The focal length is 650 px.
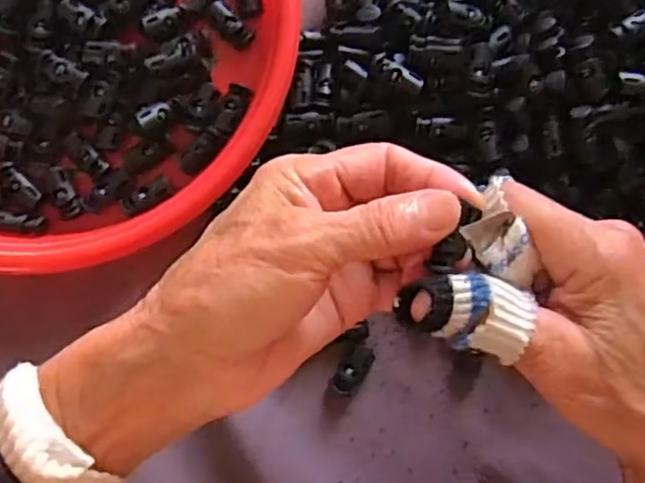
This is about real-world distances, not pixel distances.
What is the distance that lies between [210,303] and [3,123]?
0.669 feet

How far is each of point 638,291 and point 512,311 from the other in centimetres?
4.2

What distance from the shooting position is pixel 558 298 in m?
0.222

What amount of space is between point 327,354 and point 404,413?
0.165 feet

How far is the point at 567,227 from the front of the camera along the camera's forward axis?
0.217 meters

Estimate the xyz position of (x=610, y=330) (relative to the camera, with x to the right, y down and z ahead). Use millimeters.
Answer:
(93, 28, 209)

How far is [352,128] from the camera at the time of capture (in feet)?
1.068

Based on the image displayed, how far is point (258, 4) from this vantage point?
0.349m

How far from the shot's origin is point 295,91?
0.330 m

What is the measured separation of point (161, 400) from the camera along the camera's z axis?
0.729ft

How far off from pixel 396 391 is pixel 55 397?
0.179 m

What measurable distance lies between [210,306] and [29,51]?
211 mm

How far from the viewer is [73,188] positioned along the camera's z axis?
0.341 metres

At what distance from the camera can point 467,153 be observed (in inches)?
12.72

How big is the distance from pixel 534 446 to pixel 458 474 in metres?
0.043

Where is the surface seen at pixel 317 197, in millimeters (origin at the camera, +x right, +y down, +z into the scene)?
(-2, -17, 230)

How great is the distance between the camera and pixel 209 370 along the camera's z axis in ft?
0.714

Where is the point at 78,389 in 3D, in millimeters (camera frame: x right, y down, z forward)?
(-80, 48, 221)
